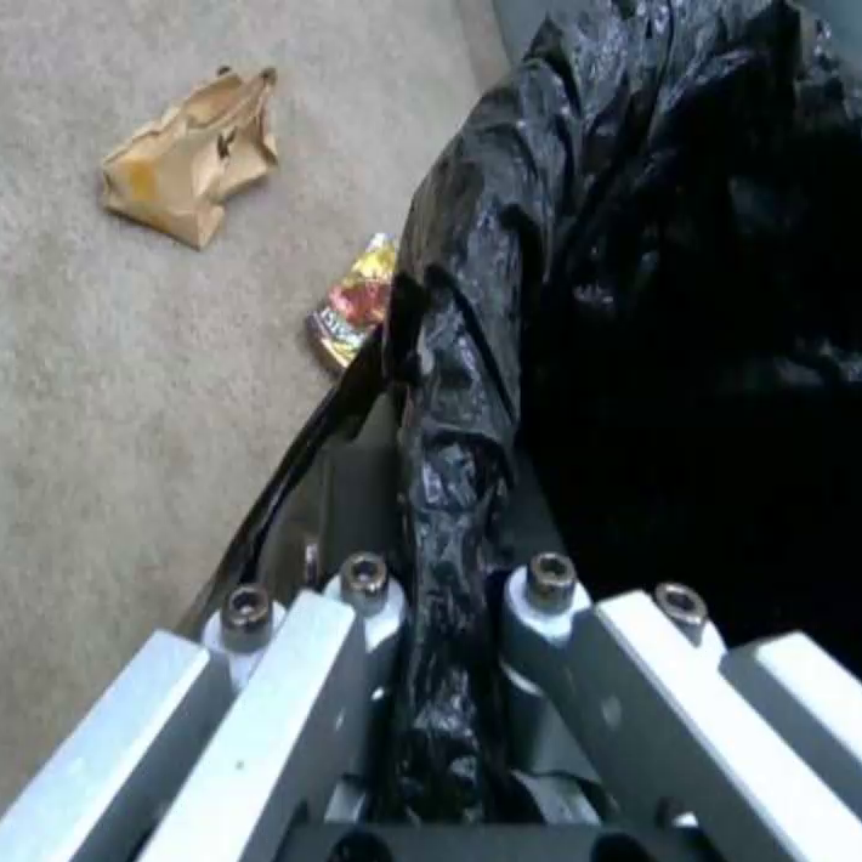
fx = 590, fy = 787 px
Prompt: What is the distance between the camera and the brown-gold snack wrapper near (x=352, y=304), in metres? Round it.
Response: About 0.58 metres from the camera.

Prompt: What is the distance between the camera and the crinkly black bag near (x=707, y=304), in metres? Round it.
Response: About 0.18 metres from the camera.

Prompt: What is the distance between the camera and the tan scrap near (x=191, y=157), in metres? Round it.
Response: About 0.50 metres from the camera.

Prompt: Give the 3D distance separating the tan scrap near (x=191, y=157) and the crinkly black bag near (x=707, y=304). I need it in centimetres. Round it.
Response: My estimate is 43 centimetres.

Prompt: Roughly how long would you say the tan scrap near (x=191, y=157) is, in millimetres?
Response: About 175 millimetres.

